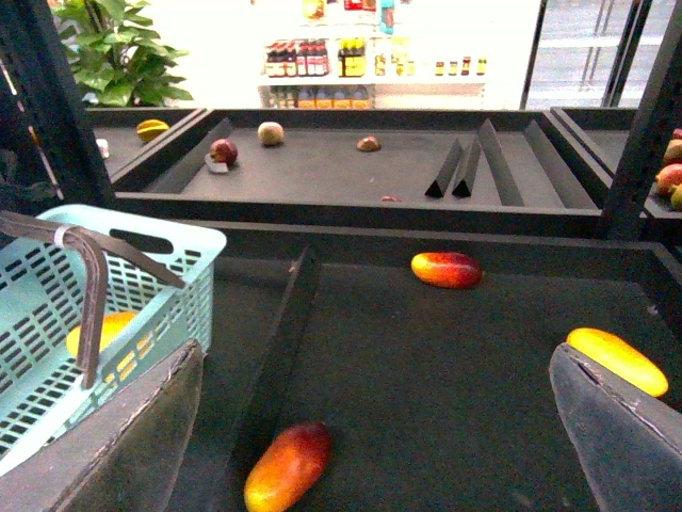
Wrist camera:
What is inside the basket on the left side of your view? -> A yellow-orange fruit is inside the basket.
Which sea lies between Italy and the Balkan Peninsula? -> The Adriatic Sea lies between Italy and the Balkan Peninsula.
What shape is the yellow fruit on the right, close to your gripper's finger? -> It has a long, rounded oval shape.
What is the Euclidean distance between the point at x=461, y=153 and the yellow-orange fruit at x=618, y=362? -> Estimated: 902 mm.
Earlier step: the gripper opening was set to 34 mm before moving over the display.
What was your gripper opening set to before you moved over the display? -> 34 mm
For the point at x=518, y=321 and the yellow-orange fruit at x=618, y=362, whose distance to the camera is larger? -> The point at x=518, y=321 is farther.
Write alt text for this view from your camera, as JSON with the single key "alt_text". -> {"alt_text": "A robot gripper over a dark produce display with a few scattered fruits, a basket to the left and stocked store shelves in the background."}
